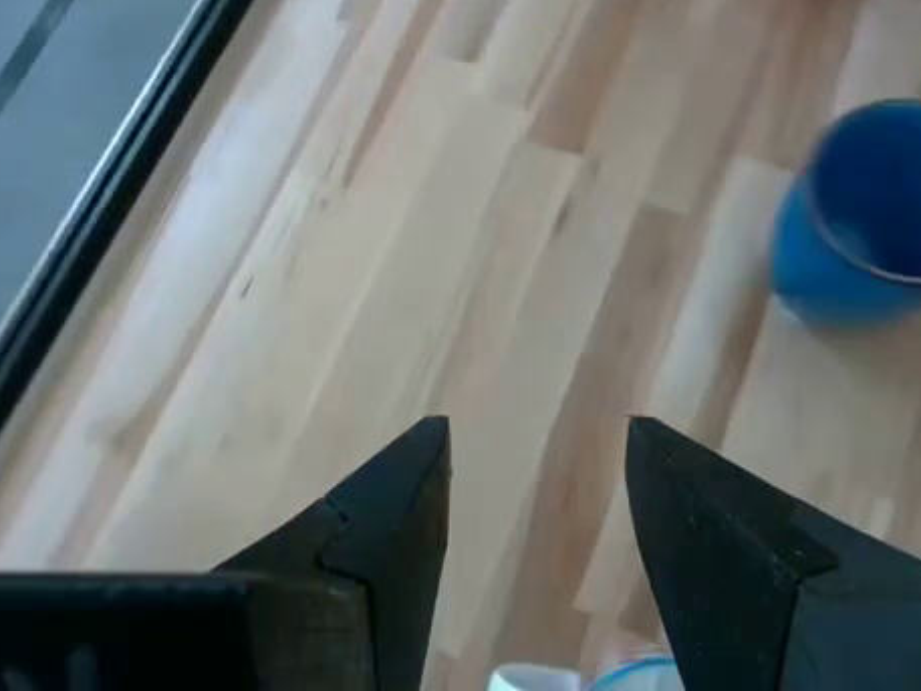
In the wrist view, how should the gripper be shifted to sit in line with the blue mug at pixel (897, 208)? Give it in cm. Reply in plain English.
Needs 19.4 cm to the right and 0.4 cm up to point at the blue mug at pixel (897, 208).
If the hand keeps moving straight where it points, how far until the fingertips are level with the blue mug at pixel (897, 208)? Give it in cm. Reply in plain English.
22.9 cm ahead.
